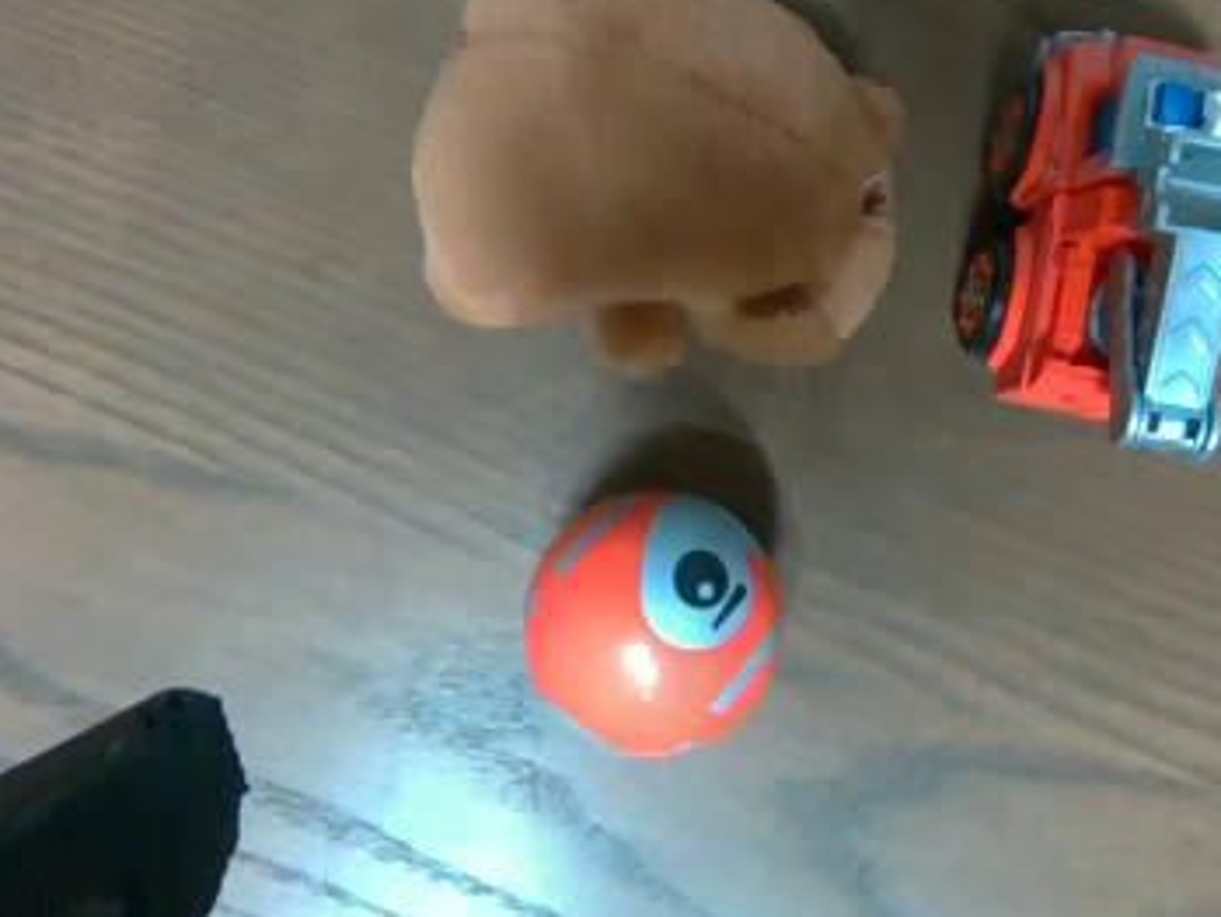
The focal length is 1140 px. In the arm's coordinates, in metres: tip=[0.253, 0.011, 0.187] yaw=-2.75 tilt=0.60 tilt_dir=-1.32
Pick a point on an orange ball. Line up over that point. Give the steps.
Orange ball: at (650, 625)
Spot straight below the gripper: (682, 606)
Error right in the picture ≈ -0.006 m
Error up in the picture ≈ -0.005 m
Picture right, in the arm's axes = (cos(yaw), sin(yaw)) = (cos(-2.75), sin(-2.75)) = (-0.924, -0.382)
Picture up, in the arm's axes = (-sin(yaw), cos(yaw)) = (0.382, -0.924)
Move = error right × picture right + error up × picture up = -0.006 × (-0.924, -0.382) + (-0.005) × (0.382, -0.924) = (0.004, 0.007) m
Target = tip + move = (0.253, 0.011) + (0.004, 0.007) = (0.257, 0.018) m
Length of the move = √(0.004² + 0.007²) = 0.008 m
Lined up before moving (within 0.02 m)? 0.008 < 0.02, so yes
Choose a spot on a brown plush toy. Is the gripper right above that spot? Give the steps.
Brown plush toy: at (657, 141)
Spot straight below the gripper: (682, 606)
Error right in the picture ≈ -0.007 m
Error up in the picture ≈ 0.088 m
Picture right, in the arm's axes = (cos(yaw), sin(yaw)) = (cos(-2.75), sin(-2.75)) = (-0.924, -0.382)
Picture up, in the arm's axes = (-sin(yaw), cos(yaw)) = (0.382, -0.924)
Move = error right × picture right + error up × picture up = -0.007 × (-0.924, -0.382) + 0.088 × (0.382, -0.924) = (0.040, -0.079) m
Target = tip + move = (0.253, 0.011) + (0.040, -0.079) = (0.293, -0.068) m
Length of the move = √(0.040² + (-0.079)²) = 0.089 m
Lined up (within 0.02 m)? 0.089 ≥ 0.02, so no
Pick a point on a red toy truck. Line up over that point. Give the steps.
Red toy truck: at (1139, 176)
Spot straight below the gripper: (682, 606)
Error right in the picture ≈ 0.093 m
Error up in the picture ≈ 0.090 m
Picture right, in the arm's axes = (cos(yaw), sin(yaw)) = (cos(-2.75), sin(-2.75)) = (-0.924, -0.382)
Picture up, in the arm's axes = (-sin(yaw), cos(yaw)) = (0.382, -0.924)
Move = error right × picture right + error up × picture up = 0.093 × (-0.924, -0.382) + 0.090 × (0.382, -0.924) = (-0.052, -0.119) m
Target = tip + move = (0.253, 0.011) + (-0.052, -0.119) = (0.201, -0.108) m
Length of the move = √((-0.052)² + (-0.119)²) = 0.130 m
Lined up before moving (within 0.02 m)? 0.130 ≥ 0.02, so no
